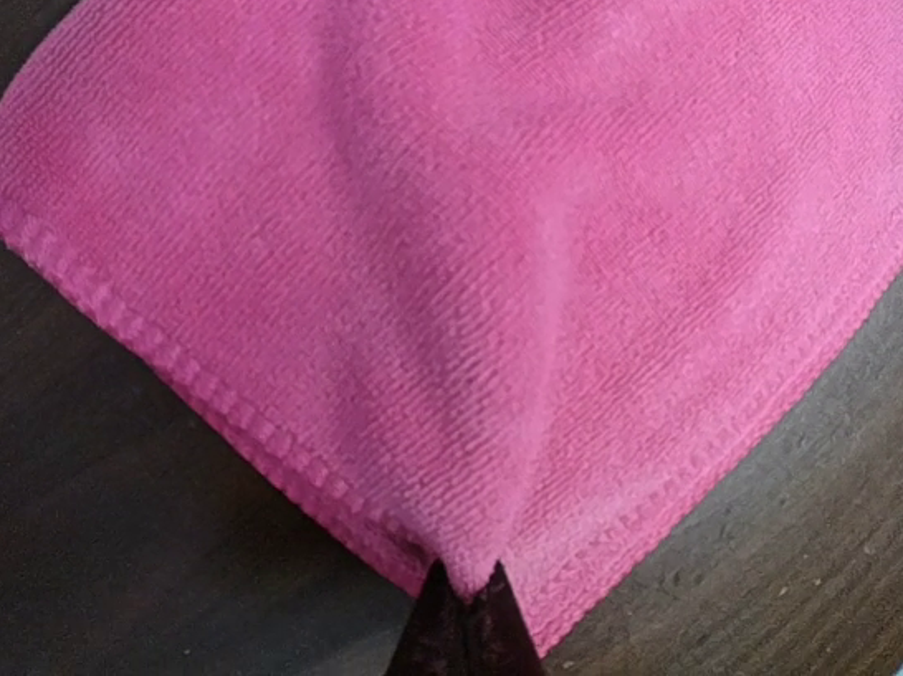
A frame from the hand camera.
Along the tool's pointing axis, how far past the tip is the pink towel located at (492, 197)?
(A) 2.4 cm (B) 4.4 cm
(A)

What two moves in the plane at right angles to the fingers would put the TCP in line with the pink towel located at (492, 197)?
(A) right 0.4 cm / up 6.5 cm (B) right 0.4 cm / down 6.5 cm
(A)

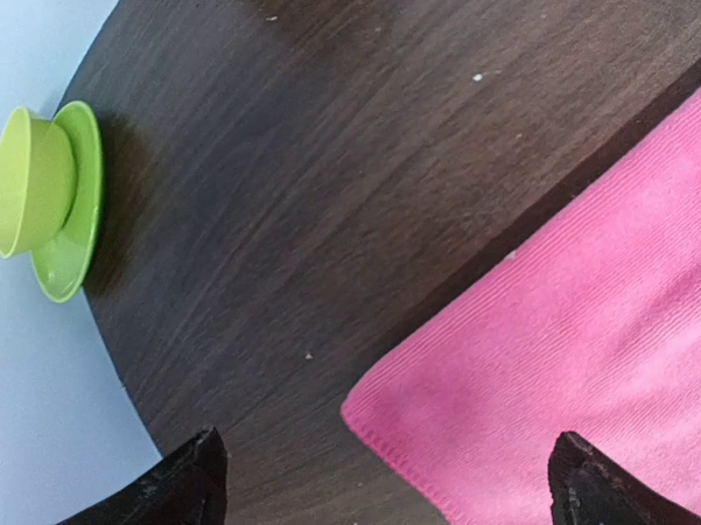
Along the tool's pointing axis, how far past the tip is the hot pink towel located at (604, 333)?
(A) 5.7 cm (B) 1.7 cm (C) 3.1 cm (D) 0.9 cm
(C)

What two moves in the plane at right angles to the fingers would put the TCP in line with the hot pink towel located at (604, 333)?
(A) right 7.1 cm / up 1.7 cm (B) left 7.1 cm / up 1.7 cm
(A)

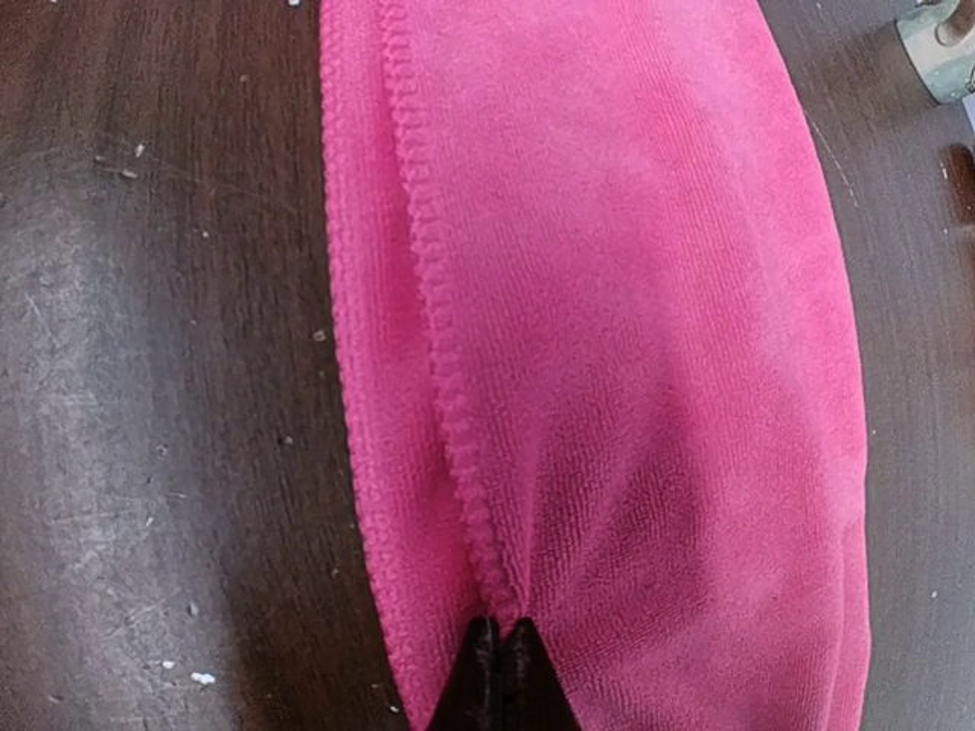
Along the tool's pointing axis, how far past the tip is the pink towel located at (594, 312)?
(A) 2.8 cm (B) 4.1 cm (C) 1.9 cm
(B)

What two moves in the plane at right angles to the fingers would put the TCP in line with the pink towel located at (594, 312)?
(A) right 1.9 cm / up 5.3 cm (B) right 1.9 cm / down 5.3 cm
(A)

